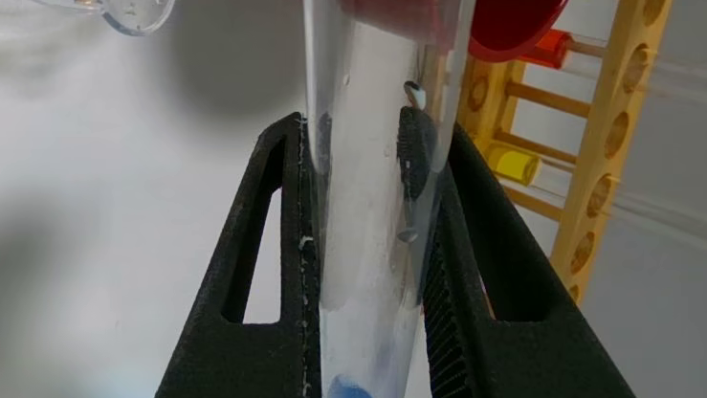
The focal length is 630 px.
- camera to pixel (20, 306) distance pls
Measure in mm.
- 190 millimetres.
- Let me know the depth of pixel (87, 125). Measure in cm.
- 18.5 centimetres.
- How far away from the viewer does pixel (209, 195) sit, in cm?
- 23.4 centimetres.
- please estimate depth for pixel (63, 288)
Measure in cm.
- 19.9 centimetres.
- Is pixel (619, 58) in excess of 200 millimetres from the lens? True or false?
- True.
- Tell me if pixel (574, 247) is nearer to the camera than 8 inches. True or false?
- False.
